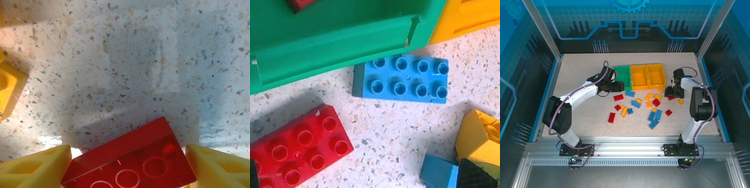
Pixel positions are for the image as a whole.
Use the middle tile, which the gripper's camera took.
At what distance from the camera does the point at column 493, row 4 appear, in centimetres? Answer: 20.4 cm
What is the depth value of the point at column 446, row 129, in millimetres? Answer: 247 mm
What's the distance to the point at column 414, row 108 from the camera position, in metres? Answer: 0.235 m
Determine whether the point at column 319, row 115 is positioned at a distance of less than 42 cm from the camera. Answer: yes
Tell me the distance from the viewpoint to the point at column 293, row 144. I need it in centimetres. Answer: 18.0 cm
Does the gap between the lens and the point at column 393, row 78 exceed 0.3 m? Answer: no
